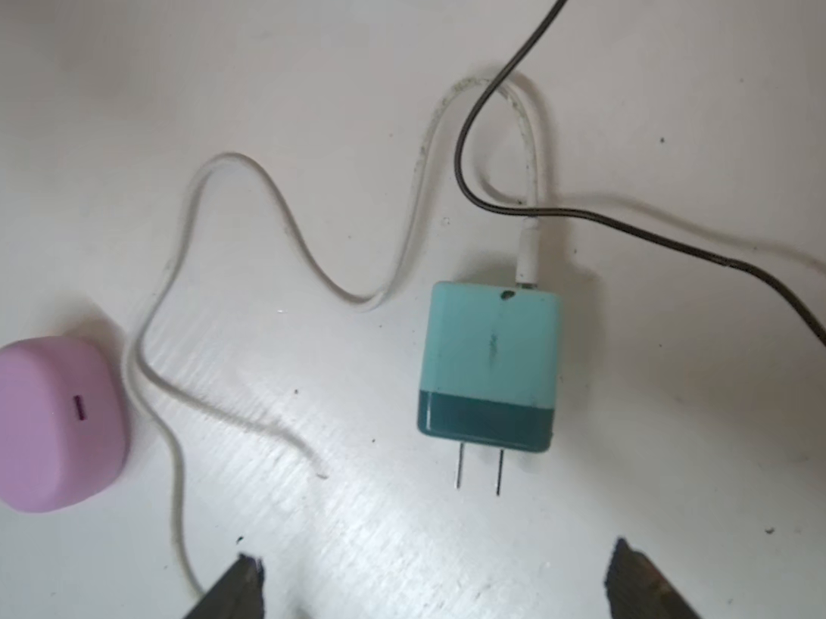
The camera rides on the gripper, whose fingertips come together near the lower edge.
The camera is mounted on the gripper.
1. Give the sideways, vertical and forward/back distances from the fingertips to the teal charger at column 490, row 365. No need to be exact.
right by 2 centimeters, then up by 0 centimeters, then forward by 7 centimeters
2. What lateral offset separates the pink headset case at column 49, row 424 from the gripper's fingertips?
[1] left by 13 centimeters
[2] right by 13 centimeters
1
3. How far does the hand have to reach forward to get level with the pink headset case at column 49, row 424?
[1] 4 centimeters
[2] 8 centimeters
2
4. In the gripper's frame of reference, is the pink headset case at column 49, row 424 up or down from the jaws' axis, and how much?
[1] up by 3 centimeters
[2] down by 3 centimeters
2
